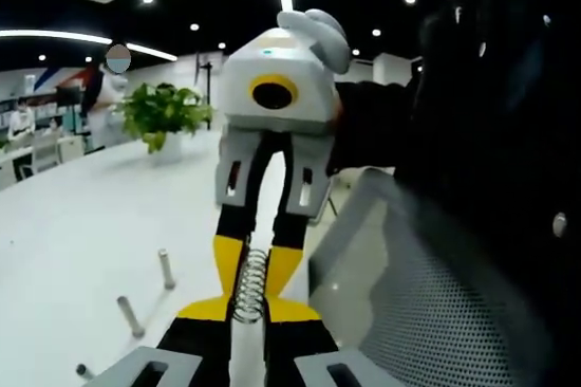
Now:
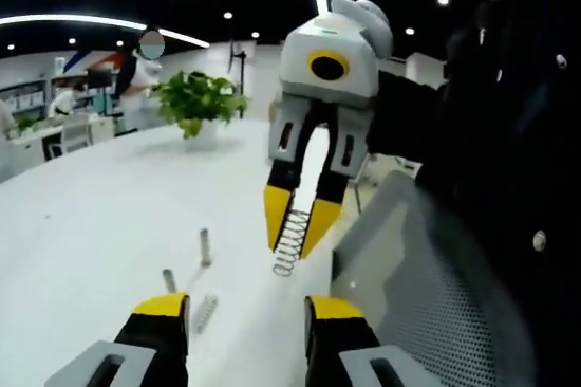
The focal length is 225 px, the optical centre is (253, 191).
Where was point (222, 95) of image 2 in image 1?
[185, 106]
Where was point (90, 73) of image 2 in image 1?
[59, 91]
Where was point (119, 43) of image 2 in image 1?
[88, 59]
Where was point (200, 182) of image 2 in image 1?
[165, 197]
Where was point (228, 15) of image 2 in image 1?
[195, 26]
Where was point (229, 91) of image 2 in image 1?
[193, 101]
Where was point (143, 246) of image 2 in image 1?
[106, 269]
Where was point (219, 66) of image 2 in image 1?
[185, 78]
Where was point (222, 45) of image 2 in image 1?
[188, 58]
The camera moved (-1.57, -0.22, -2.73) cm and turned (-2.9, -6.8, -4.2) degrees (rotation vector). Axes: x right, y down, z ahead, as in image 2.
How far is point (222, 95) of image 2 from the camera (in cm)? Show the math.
Same point in image 1: (185, 106)
Lens distortion: too large to triangulate
Estimated depth ≈ 78.8 cm
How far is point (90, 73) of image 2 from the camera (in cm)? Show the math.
Same point in image 1: (59, 91)
Lens distortion: too large to triangulate
Estimated depth ≈ 303.8 cm
